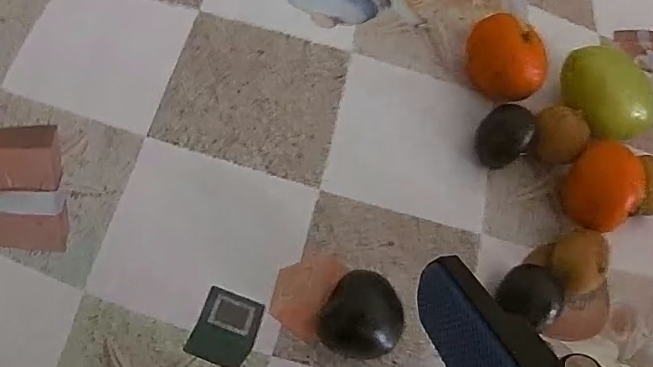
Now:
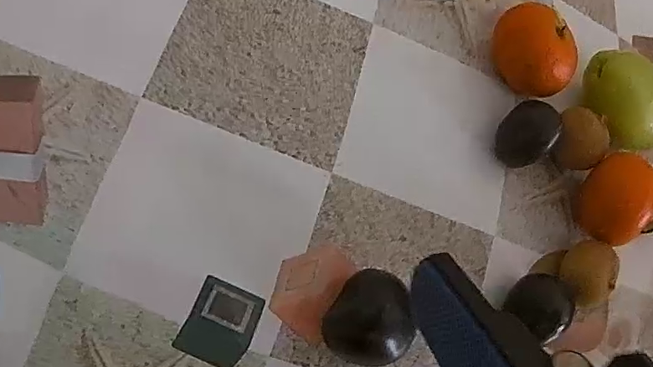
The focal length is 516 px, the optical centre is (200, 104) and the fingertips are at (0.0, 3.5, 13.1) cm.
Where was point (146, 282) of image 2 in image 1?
[158, 296]
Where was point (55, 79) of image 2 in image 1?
[70, 126]
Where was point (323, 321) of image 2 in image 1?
[317, 320]
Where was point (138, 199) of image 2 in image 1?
[147, 224]
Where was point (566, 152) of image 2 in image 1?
[546, 150]
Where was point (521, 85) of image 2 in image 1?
[495, 93]
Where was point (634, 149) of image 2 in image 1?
[614, 139]
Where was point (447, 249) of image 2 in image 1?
[439, 250]
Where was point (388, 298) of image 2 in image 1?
[374, 295]
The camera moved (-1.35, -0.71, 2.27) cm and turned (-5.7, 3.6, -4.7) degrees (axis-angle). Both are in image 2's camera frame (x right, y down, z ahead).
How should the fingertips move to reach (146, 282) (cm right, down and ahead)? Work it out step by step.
Match in image 1: (158, 296)
Lens distortion: small
With the camera's turn undone = (158, 296) rotated by (5.7, -3.6, 4.7) degrees = (114, 236)
Shift in y = 236 - 282 = -46 px
Pixels from centre = 236 - 104 = 132 px
Depth = (focal length · move down - pixels from centre · move ahead) / shift = (516 · (-0.71) - 132 · 2.27) / (-46) = (-366.36 - 299.64) / (-46) = -666 / (-46) = 14.5 cm
Right of the camera ≈ -1.6 cm
Down from the camera ≈ 5.2 cm
From the fingertips = (right, down, depth) - fingertips = (-1.6, 5.2, 14.5) - (0.0, 3.5, 13.1) = (-1.6, 1.7, 1.4) cm
Between the fingers? no
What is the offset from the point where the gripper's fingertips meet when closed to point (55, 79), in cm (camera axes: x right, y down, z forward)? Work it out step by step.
Match in image 1: (70, 126)
Lens distortion: small
With the camera's turn undone = (70, 126) rotated by (5.7, -3.6, 4.7) degrees = (35, 62)
Shift in x = 35 - 55 = -20 px
Pixels from centre = 35 - 200 = -165 px
Depth = (focal length · move right - pixels from centre · move ahead) / shift = (516 · (-1.35) - (-165) · 2.27) / (-20) = (-696.6 - (-374.55)) / (-20) = -322.05 / (-20) = 16.1 cm
Right of the camera = (x - centre x) · depth / focal length = (55 - 200) · 16.1 / 516 = -4.5 cm
Down from the camera = (y - centre y) · depth / focal length = (79 - 104) · 16.1 / 516 = -0.8 cm
From the fingertips = (right, down, depth) - fingertips = (-4.5, -0.8, 16.1) - (0.0, 3.5, 13.1) = (-4.5, -4.3, 3.0) cm
Between the fingers? no
